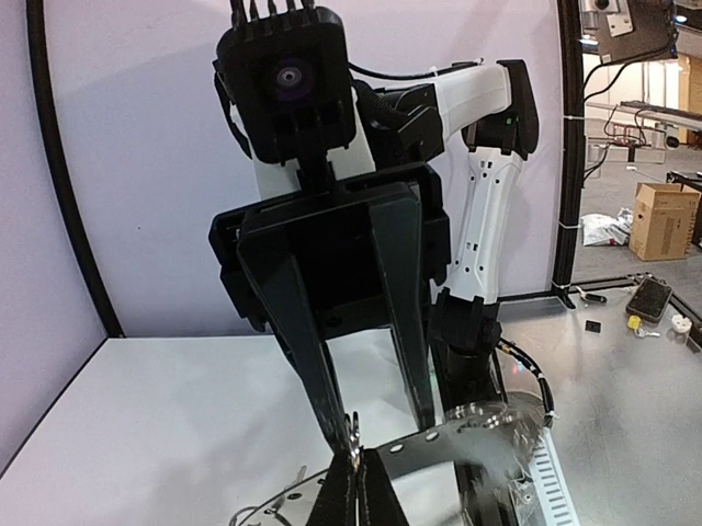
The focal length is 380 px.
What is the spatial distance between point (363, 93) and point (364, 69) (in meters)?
0.372

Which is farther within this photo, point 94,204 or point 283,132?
point 94,204

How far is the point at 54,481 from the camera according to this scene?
0.386 meters

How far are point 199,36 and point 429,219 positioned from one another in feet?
1.949

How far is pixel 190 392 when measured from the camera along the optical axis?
575 millimetres

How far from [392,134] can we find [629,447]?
0.477 m

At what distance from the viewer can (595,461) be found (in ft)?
1.133

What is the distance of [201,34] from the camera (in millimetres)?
531

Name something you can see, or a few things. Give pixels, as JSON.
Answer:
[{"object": "grey disc", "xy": [483, 437]}]

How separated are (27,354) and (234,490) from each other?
498mm

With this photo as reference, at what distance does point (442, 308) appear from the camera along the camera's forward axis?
1.519ft

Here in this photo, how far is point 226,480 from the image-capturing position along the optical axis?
413 mm

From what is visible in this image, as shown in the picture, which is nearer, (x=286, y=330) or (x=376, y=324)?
(x=286, y=330)

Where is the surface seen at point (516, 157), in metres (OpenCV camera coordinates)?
(0.213, -0.132, 0.416)

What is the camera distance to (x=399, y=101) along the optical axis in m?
0.240

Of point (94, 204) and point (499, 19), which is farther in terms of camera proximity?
point (94, 204)

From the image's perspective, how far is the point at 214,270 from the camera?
0.726 m

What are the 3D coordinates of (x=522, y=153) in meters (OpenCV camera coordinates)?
(0.223, -0.137, 0.417)
